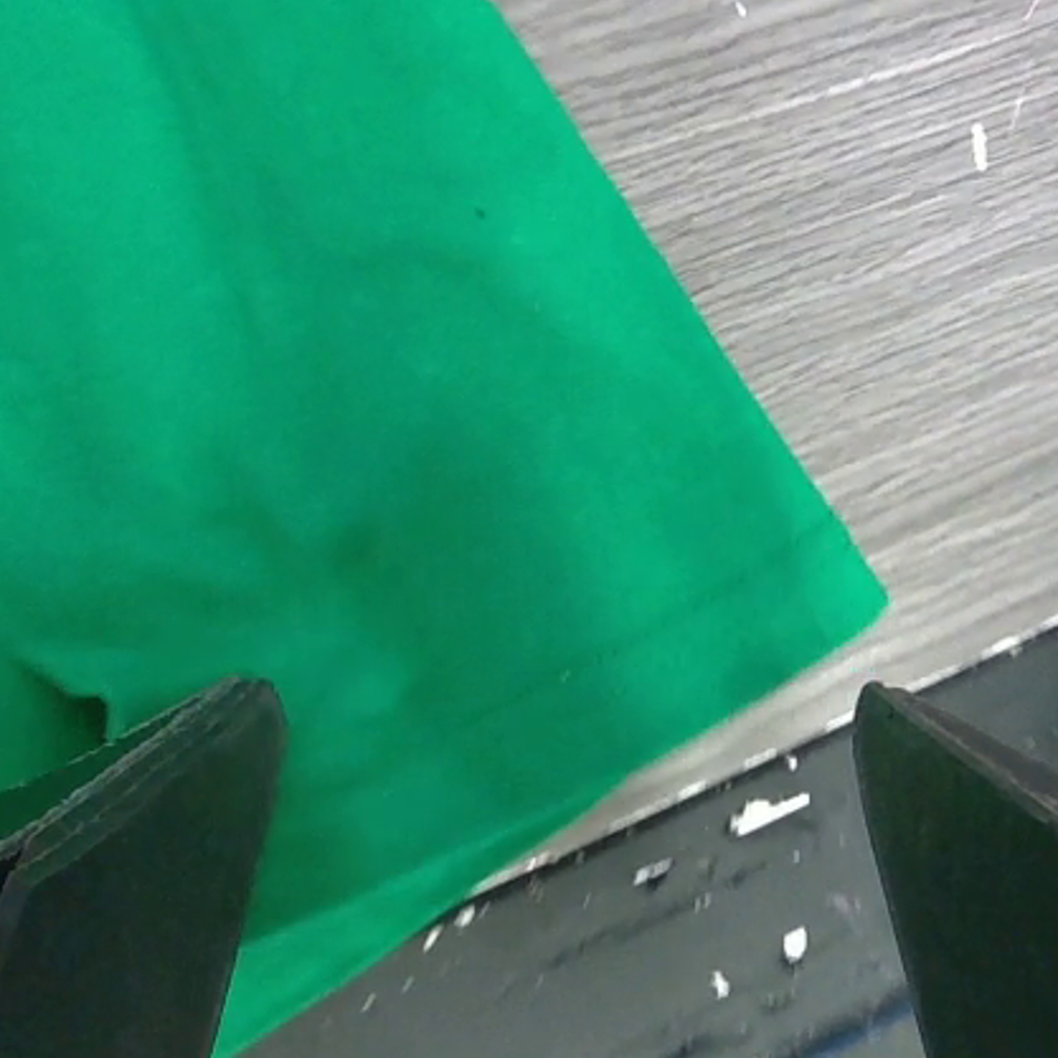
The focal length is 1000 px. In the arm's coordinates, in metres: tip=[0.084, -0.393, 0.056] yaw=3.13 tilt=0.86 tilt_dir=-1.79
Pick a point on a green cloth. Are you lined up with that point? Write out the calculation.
Green cloth: pixel (234, 333)
Where the gripper would land, going straight down: (537, 693)
Offset right in the image: about -0.048 m
Offset up in the image: about 0.056 m
Image right, in the arm's axes = (cos(yaw), sin(yaw)) = (cos(3.13), sin(3.13)) = (-1.000, 0.012)
Image up, in the arm's axes = (-sin(yaw), cos(yaw)) = (-0.012, -1.000)
Move = offset right * image right + offset up * image up = -0.048 * (-1.000, 0.012) + 0.056 * (-0.012, -1.000) = (0.047, -0.057) m
Goal = tip + move = (0.084, -0.393) + (0.047, -0.057) = (0.131, -0.450) m
Distance to move = sqrt(0.047^2 + (-0.057)^2) = 0.074 m
Lined up (within 0.02 m)? 0.074 >= 0.02, so no
